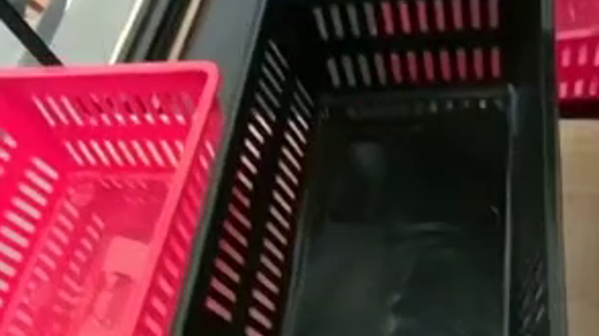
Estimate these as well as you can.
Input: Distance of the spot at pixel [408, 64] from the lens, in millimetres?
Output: Looking through the camera, the spot at pixel [408, 64] is about 280 mm away.
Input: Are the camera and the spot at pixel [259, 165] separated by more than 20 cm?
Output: Yes
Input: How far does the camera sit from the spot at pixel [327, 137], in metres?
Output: The spot at pixel [327, 137] has a depth from the camera of 0.29 m.
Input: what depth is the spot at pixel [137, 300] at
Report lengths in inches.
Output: The distance from the camera to the spot at pixel [137, 300] is 8 in.
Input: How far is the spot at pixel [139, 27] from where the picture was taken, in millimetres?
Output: The spot at pixel [139, 27] lies at roughly 425 mm from the camera.
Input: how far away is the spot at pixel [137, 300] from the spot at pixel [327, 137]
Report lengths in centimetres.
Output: Straight-line distance, the spot at pixel [327, 137] to the spot at pixel [137, 300]: 12 cm.
